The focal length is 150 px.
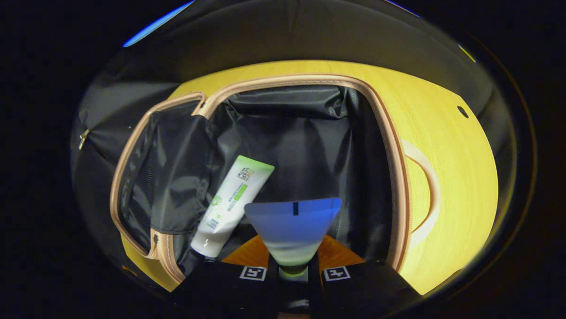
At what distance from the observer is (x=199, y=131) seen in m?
0.165

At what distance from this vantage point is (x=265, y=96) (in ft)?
0.645

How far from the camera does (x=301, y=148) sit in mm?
197

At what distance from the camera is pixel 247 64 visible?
0.343 meters

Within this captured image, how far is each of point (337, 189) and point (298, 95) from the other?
147 millimetres

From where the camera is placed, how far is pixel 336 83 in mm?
166

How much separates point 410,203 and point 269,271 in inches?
4.53

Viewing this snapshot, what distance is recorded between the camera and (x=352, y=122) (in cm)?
18.9

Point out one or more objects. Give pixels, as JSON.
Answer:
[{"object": "beige carry handle", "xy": [434, 193]}]

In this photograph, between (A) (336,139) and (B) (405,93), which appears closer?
(A) (336,139)

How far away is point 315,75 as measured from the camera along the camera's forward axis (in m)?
0.168

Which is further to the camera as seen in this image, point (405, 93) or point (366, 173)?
point (405, 93)

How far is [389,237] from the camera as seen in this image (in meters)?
0.084

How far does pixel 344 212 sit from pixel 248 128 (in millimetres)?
188

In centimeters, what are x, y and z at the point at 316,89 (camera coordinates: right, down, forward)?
(4.4, -10.8, 17.9)

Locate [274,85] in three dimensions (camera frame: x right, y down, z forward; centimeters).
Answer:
(-1.2, -11.7, 18.7)

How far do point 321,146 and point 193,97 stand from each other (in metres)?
0.237

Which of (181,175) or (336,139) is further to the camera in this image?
(336,139)
